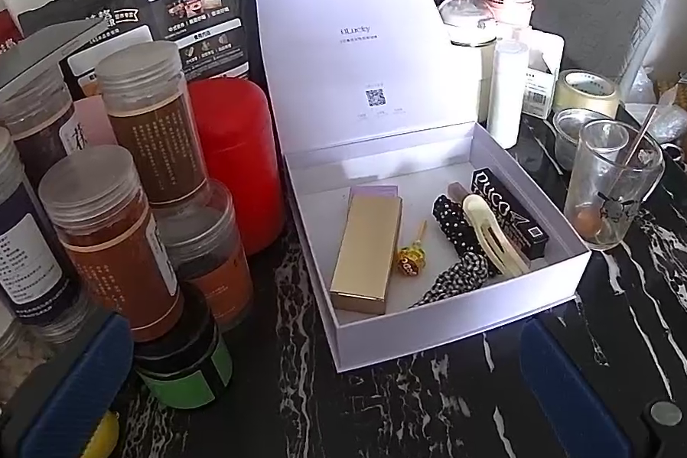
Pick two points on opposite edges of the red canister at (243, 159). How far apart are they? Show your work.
Physical size ≈ 16.3 cm
Endpoints: (223, 77), (265, 247)
Size in pixels = √((265 − 223)² + (247 − 77)²) = 175 px
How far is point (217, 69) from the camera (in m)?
0.470
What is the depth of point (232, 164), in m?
0.385
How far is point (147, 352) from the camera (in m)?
0.278
